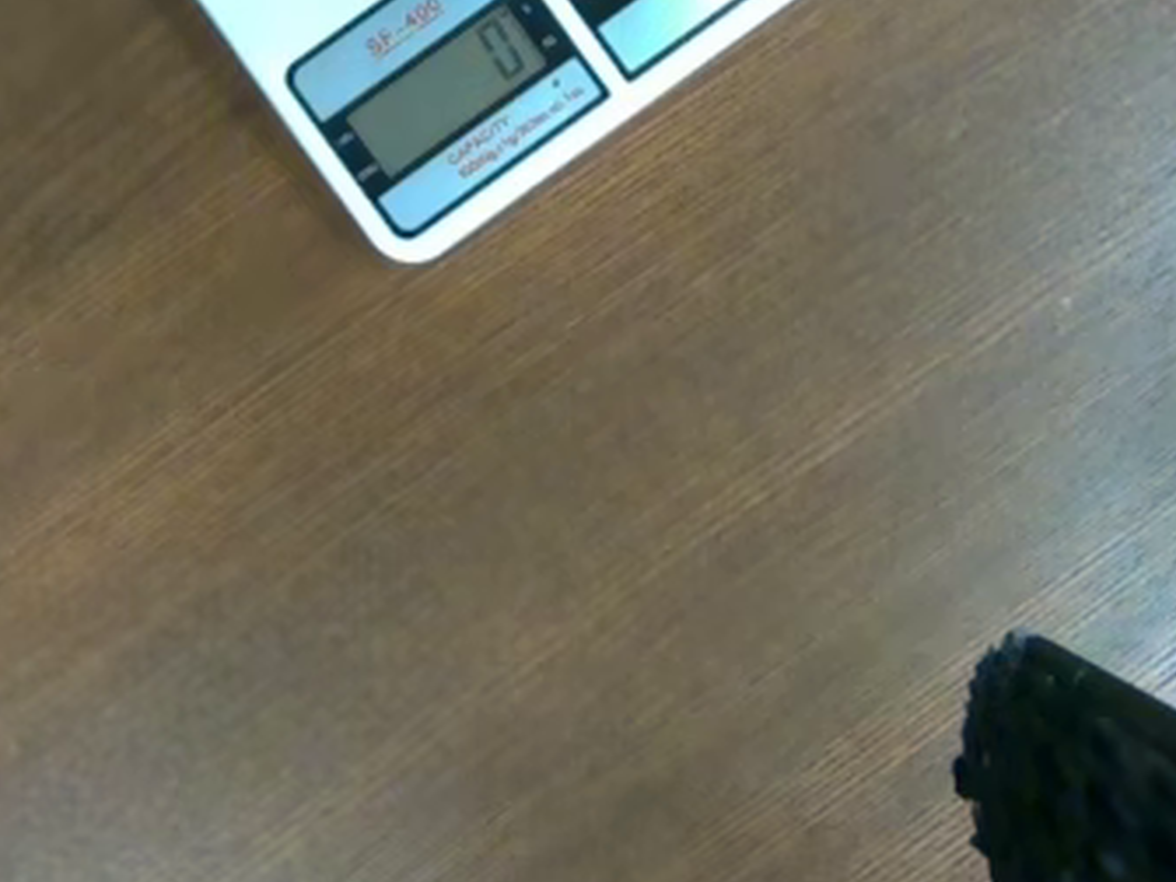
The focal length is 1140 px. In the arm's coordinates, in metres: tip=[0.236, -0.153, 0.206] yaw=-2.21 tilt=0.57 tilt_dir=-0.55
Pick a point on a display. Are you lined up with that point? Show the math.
Display: at (477, 68)
Going straight down, the gripper lands at: (498, 502)
Offset right in the picture ≈ -0.006 m
Offset up in the picture ≈ 0.115 m
Picture right, in the arm's axes = (cos(yaw), sin(yaw)) = (cos(-2.21), sin(-2.21)) = (-0.597, -0.803)
Picture up, in the arm's axes = (-sin(yaw), cos(yaw)) = (0.803, -0.597)
Move = offset right · picture right + offset up · picture up = -0.006 · (-0.597, -0.803) + 0.115 · (0.803, -0.597) = (0.096, -0.064) m
Target = tip + move = (0.236, -0.153) + (0.096, -0.064) = (0.332, -0.217) m
Length of the move = √(0.096² + (-0.064)²) = 0.115 m
Lined up (within 0.02 m)? 0.115 ≥ 0.02, so no
